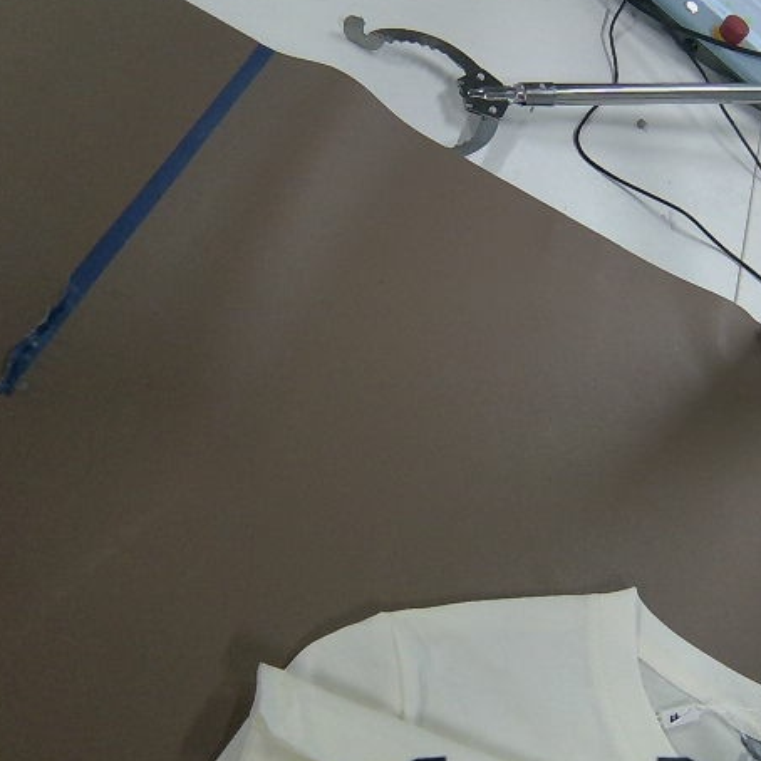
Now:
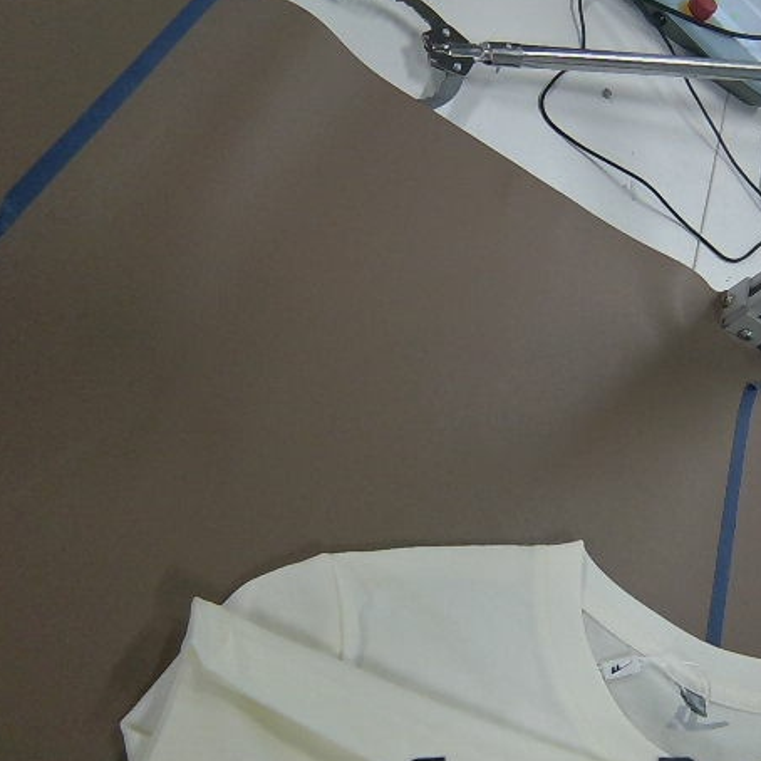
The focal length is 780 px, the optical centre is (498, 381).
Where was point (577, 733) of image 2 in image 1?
out of view
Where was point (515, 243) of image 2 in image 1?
[556, 289]
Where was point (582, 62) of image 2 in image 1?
[616, 97]
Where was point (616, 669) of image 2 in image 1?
[674, 718]
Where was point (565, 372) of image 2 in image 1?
[611, 417]
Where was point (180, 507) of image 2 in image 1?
[243, 572]
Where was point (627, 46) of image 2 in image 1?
[660, 75]
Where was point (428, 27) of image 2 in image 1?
[462, 73]
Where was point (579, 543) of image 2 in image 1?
[632, 591]
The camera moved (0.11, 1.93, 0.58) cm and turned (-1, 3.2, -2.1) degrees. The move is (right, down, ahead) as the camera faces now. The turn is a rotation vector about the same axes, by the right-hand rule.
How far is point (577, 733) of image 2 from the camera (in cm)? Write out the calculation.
Same point in image 1: out of view, so can't triangulate
Depth ≈ 35.8 cm
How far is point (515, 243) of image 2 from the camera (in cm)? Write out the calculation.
Same point in image 1: (556, 289)
Lens distortion: small
With the camera's turn undone = (556, 289) rotated by (1, -3.2, 2.1) degrees = (516, 277)
Disparity in y = 277 - 243 = 34 px
Pixels from centre = 277 - 381 = -104 px
Depth = (focal length * move down - pixels from centre * move ahead) / disparity = (780 * 1.93 - (-104) * 0.58) / 34 = (1505.4 - (-60.32)) / 34 = 1565.72 / 34 = 46.1 cm
